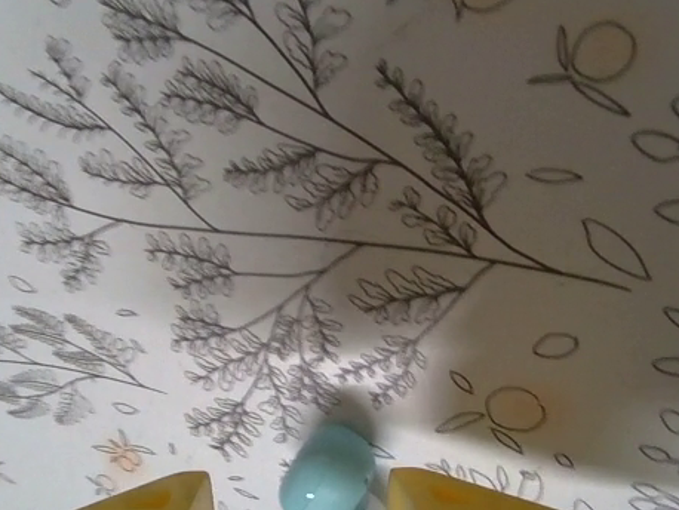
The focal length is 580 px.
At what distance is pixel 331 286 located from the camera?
99 millimetres

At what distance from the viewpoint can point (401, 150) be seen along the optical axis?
0.09 meters

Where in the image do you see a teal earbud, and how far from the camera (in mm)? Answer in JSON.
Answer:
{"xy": [328, 478], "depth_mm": 100}

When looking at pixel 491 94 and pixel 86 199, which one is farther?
pixel 86 199

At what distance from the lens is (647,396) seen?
0.09 metres

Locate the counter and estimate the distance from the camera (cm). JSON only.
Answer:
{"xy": [260, 141], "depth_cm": 9.3}

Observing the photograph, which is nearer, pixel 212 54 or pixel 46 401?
pixel 212 54

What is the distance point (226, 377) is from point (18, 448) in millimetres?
84

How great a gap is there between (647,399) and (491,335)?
0.078 ft

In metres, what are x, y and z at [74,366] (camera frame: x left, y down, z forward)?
(0.063, 0.026, 0.131)

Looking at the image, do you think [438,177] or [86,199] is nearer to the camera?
[438,177]

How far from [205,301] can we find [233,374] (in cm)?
1.6

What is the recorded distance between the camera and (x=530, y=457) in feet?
0.32

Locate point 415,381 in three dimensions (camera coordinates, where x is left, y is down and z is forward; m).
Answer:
(-0.013, 0.022, 0.100)

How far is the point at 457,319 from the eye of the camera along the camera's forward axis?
0.09 meters

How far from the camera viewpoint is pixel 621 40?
2.82 inches

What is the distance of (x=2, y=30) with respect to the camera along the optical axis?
10.1cm

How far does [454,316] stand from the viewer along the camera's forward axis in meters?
0.09

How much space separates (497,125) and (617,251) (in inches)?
0.93
